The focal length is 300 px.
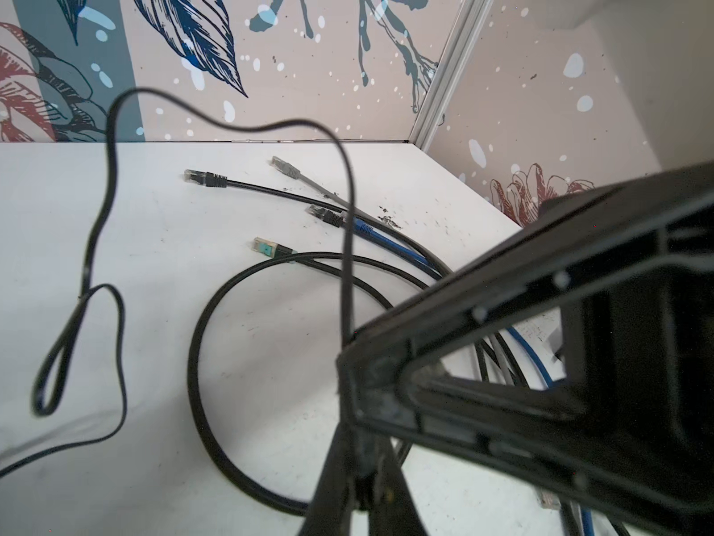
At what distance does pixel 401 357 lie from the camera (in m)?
0.064

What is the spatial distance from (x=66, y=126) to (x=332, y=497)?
1.575ft

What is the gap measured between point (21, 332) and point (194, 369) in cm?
10.5

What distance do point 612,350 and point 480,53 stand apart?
0.711m

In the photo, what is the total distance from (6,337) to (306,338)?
0.606 ft

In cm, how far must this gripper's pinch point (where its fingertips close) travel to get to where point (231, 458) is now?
12.4

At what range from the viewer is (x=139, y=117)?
38.5cm

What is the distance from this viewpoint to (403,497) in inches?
2.60

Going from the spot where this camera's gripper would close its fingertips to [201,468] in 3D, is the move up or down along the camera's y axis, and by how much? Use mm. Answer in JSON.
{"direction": "down", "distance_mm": 56}

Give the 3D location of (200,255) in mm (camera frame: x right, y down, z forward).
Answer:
(-142, -11, 274)

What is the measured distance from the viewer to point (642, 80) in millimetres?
442

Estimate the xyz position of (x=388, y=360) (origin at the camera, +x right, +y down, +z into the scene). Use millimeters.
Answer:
(7, 18, 64)

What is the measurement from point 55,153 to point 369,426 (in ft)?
1.360

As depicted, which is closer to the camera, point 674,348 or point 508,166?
point 674,348

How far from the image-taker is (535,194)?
1.938 ft

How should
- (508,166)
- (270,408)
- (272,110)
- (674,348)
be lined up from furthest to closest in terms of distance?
1. (508,166)
2. (272,110)
3. (270,408)
4. (674,348)

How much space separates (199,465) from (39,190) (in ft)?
0.902

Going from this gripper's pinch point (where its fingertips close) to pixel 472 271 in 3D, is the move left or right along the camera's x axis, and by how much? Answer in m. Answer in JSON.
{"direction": "right", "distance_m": 0.027}

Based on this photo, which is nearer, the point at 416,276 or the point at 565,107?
the point at 416,276

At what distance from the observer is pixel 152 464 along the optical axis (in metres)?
0.166

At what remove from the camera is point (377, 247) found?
0.370 m

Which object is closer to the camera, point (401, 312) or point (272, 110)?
point (401, 312)

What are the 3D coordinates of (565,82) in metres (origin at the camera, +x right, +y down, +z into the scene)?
(0.361, -0.299, 0.511)

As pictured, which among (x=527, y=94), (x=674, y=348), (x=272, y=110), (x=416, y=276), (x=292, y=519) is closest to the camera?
(x=674, y=348)

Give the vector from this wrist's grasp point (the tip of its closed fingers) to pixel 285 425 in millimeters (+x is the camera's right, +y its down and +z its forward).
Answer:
(-46, 47, 105)

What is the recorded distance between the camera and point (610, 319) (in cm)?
6.7

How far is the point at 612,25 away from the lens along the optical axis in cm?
45.0
